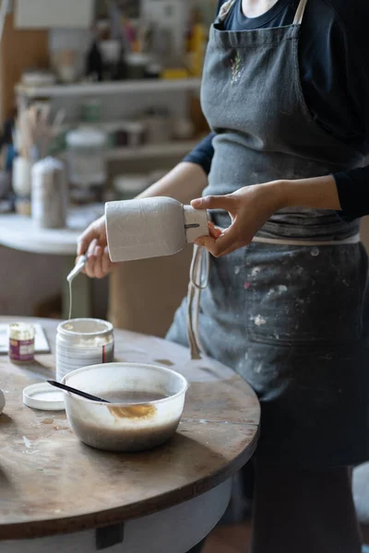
Weighing the paint container at 49,194 against the white ceramic bowl for camera distance, the nearer is the white ceramic bowl.
Measured across, the white ceramic bowl comes to seventeen centimetres.
A grasp on the paint container at 49,194 requires a jaw opening of about nine centimetres.
The longest side of the paint container at 49,194 is approximately eighteen centimetres.
